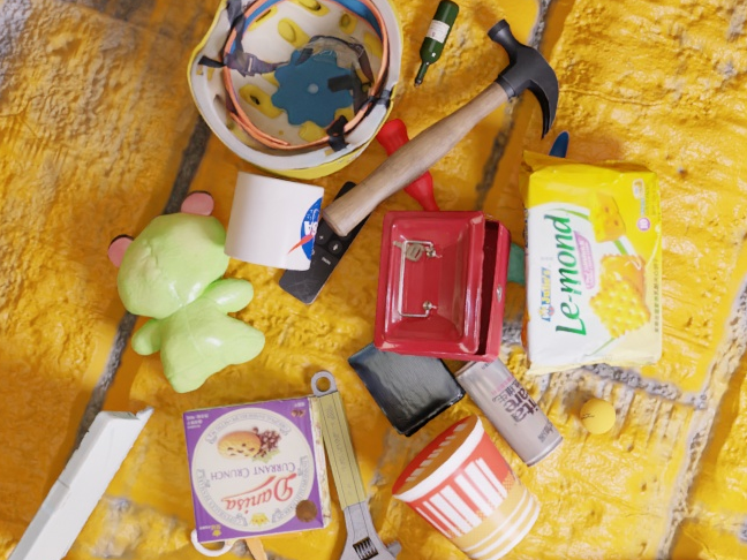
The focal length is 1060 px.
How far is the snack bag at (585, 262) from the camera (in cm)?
117.5
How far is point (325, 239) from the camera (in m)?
1.203
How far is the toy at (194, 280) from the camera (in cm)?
115.9
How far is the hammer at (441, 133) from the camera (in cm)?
117.2
